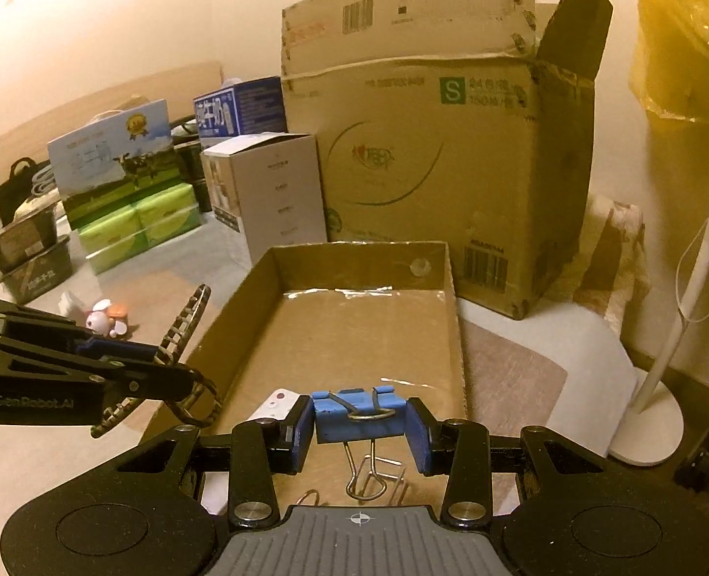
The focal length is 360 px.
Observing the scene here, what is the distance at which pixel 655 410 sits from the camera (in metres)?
0.667

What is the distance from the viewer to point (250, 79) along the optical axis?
1553 millimetres

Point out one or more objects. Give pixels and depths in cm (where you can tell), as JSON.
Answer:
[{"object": "blue binder clip", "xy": [359, 416], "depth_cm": 13.0}, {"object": "white power strip", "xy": [276, 403], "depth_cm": 29.6}, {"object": "shallow cardboard tray", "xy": [447, 293]}]

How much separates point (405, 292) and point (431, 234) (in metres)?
0.076

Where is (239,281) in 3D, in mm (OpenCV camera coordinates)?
(-164, -11, 506)

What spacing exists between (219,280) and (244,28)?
1583 mm

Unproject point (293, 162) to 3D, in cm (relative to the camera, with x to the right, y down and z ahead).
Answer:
(-8.4, -17.5, 48.3)

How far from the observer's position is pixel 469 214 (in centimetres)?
36.4

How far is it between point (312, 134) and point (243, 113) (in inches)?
5.51

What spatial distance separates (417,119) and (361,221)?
0.592 feet

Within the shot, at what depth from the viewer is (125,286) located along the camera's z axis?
0.538m

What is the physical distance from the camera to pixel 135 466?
0.215 ft

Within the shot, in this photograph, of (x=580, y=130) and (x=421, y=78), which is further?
(x=580, y=130)

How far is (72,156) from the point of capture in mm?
530

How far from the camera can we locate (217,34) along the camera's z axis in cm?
153.6

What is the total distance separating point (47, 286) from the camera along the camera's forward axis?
1.901 ft

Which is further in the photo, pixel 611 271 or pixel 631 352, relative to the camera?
pixel 631 352

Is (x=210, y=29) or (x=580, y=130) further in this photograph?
(x=210, y=29)
